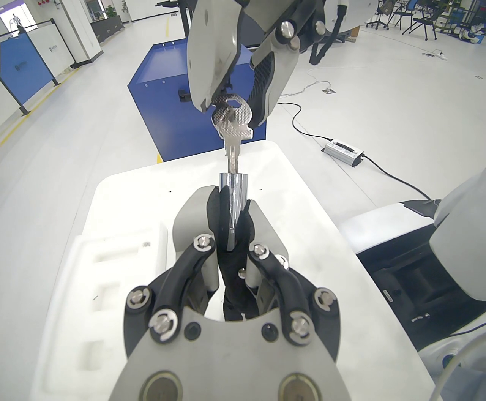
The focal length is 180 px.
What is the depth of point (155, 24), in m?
5.258
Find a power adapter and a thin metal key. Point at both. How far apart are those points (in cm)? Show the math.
Power adapter: at (335, 148), depth ~ 138.9 cm
Thin metal key: at (230, 120), depth ~ 11.0 cm
Offset in the image plane ~ 88.4 cm
Depth offset = 138.9 - 11.0 = 127.9 cm
Straight-line distance = sqrt(offset in the image plane**2 + depth offset**2) = sqrt(88.4**2 + 127.9**2) = 155.5 cm
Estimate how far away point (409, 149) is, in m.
1.406
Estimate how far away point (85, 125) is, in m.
2.203
